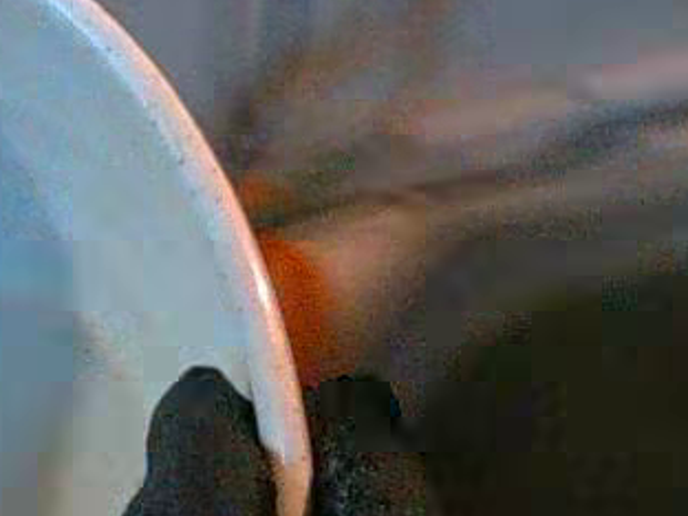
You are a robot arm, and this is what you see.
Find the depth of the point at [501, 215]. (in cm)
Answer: It's roughly 42 cm from the lens.
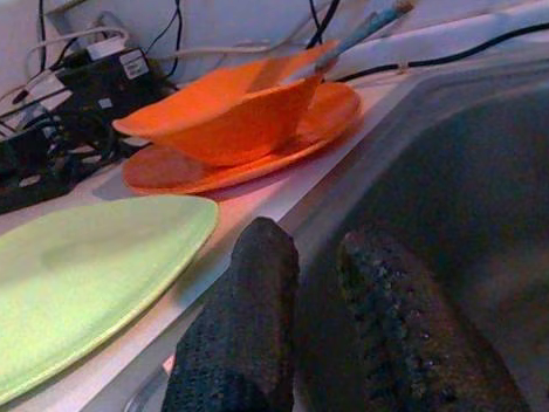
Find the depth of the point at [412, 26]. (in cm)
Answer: It's roughly 46 cm from the lens.
